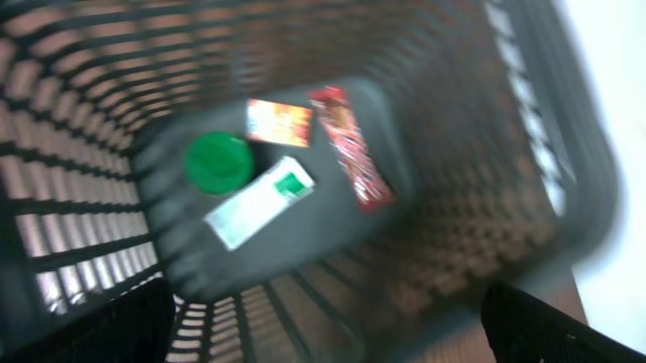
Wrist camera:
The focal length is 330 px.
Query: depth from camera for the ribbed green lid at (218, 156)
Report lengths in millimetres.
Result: 338 millimetres from the camera.
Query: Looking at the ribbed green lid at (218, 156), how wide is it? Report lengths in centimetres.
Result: The ribbed green lid at (218, 156): about 6.6 centimetres.
